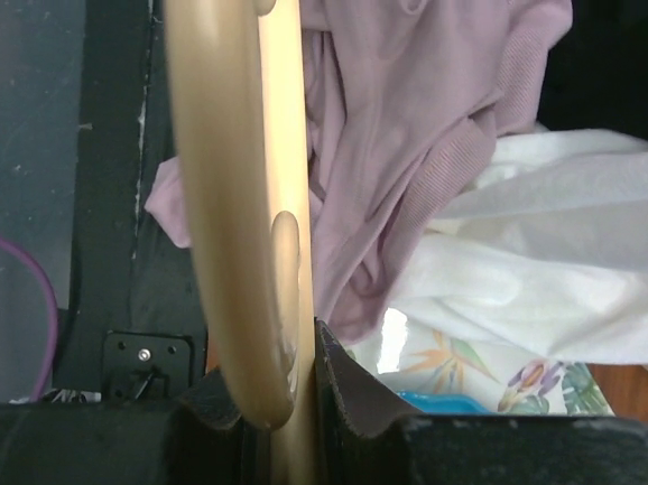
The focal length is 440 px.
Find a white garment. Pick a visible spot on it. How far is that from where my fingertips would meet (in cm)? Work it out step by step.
Where the fingertips would meet: at (293, 328), depth ~ 14.9 cm
White garment: at (576, 288), depth ~ 28.6 cm
Ahead = object depth - fingertip depth = 28.6 - 14.9 = 13.7 cm
Right of the fingertips ~ 18.4 cm
Down from the fingertips ~ -1.0 cm
Total distance = sqrt(ahead**2 + right**2 + down**2) = sqrt(13.7**2 + 18.4**2 + (-1.0)**2) = 23.0 cm
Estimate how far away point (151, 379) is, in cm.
35.3
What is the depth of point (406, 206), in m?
0.264
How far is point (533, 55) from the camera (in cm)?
25.8
